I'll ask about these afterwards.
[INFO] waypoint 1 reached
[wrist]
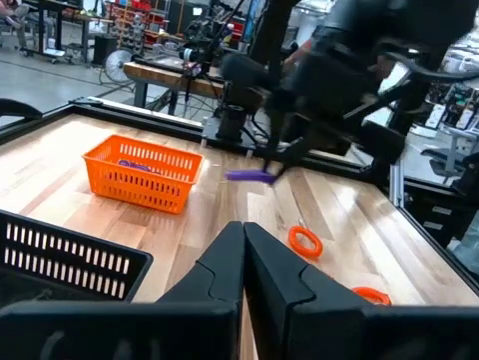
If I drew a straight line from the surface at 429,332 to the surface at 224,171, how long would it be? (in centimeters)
60.5 centimeters
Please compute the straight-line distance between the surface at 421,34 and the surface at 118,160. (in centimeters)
43.2 centimeters
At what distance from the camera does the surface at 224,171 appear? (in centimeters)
63.9 centimeters
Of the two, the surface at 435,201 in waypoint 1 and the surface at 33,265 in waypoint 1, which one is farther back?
the surface at 435,201 in waypoint 1
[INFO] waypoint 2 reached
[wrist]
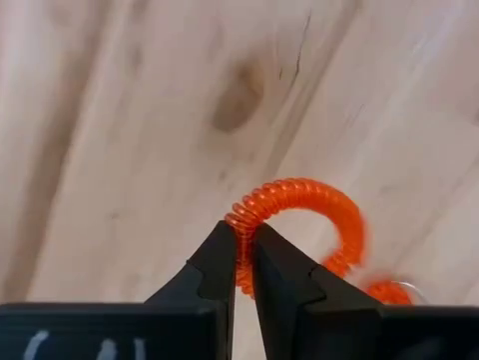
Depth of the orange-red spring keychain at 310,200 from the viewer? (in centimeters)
10.3 centimeters
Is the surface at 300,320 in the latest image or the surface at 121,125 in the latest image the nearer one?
the surface at 300,320 in the latest image
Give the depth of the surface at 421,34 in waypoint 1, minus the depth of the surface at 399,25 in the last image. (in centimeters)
10.3 centimeters
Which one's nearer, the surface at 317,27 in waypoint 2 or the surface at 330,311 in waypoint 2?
the surface at 330,311 in waypoint 2
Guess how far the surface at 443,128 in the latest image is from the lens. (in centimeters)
15.0 centimeters
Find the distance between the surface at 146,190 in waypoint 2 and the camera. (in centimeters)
15.9 centimeters
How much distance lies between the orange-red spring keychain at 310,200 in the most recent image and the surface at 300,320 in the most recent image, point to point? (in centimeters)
4.8 centimeters
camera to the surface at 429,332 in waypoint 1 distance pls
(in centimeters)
3.7 centimeters
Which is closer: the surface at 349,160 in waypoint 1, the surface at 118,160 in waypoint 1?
the surface at 118,160 in waypoint 1
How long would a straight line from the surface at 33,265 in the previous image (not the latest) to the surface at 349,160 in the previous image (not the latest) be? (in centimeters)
74.6 centimeters
